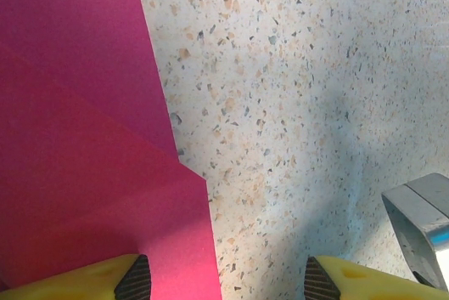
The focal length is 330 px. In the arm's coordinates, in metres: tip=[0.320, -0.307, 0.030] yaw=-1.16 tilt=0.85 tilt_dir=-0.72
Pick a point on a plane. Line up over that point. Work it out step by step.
Plane: pixel (61, 159)
Going straight down, the gripper lands at: (186, 250)
Offset right in the picture ~ -0.035 m
Offset up in the picture ~ 0.034 m
Picture right, in the arm's axes = (cos(yaw), sin(yaw)) = (cos(-1.16), sin(-1.16)) = (0.399, -0.917)
Picture up, in the arm's axes = (-sin(yaw), cos(yaw)) = (0.917, 0.399)
Move = offset right * picture right + offset up * picture up = -0.035 * (0.399, -0.917) + 0.034 * (0.917, 0.399) = (0.017, 0.046) m
Goal = tip + move = (0.320, -0.307) + (0.017, 0.046) = (0.337, -0.261) m
Length of the move = sqrt(0.017**2 + 0.046**2) = 0.049 m
Lined up already (within 0.02 m)? 0.049 >= 0.02, so no
